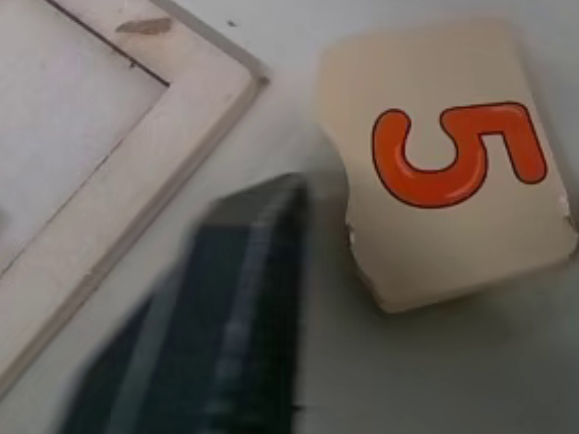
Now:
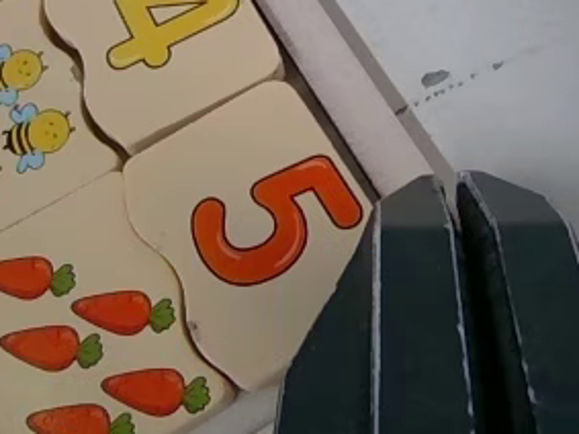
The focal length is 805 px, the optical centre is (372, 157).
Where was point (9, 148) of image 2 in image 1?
out of view
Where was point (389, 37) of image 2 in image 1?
out of view
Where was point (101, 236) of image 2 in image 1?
out of view
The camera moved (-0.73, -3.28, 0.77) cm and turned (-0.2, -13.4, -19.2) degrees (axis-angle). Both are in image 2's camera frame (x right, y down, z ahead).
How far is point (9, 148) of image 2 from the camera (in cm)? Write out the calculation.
Same point in image 1: out of view, so can't triangulate
Depth ~ 11.4 cm
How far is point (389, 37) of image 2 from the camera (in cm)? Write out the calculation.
Same point in image 1: out of view, so can't triangulate
Depth ~ 12.0 cm
